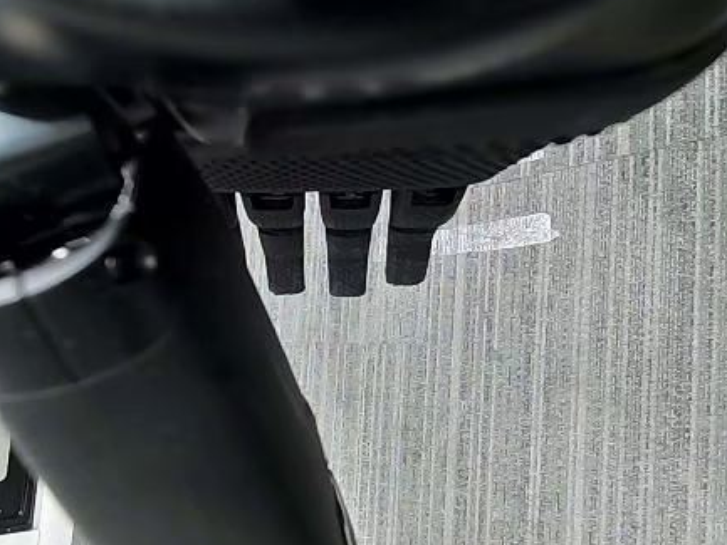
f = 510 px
Prompt: depth check: the spot at pixel (37,497) vs the spot at pixel (370,347), which is farther
Answer in a sentence.
Response: In this photo, of the spot at pixel (37,497) and the spot at pixel (370,347), the more distant one is the spot at pixel (37,497).

Prompt: How far into the scene is the spot at pixel (303,420), counting from the camera? Tell me briefly.
Response: The depth of the spot at pixel (303,420) is 6 cm.

Prompt: What is the distance between the spot at pixel (632,513) and the spot at pixel (435,136), measured point to point? Answer in a sentence.
Response: As the crow flies, the spot at pixel (632,513) to the spot at pixel (435,136) is 64 cm.

Prompt: Camera-to-spot at pixel (435,136) range? Answer in a sentence.
Response: In camera coordinates, the spot at pixel (435,136) has a depth of 6 cm.

Prompt: For this image, determine the depth of the spot at pixel (632,513). Answer in a sentence.
Response: The distance between the lens and the spot at pixel (632,513) is 56 cm.

Prompt: Looking at this photo, what's the depth of the spot at pixel (454,190)? Answer in a sentence.
Response: The range from the camera to the spot at pixel (454,190) is 12 cm.

